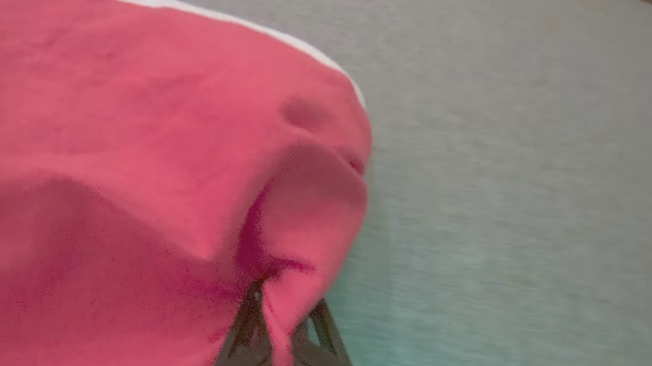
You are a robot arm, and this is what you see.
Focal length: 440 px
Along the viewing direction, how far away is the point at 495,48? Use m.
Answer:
approx. 0.226 m
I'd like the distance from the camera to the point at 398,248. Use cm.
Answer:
approx. 13.9 cm
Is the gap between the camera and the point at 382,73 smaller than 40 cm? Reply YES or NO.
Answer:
YES
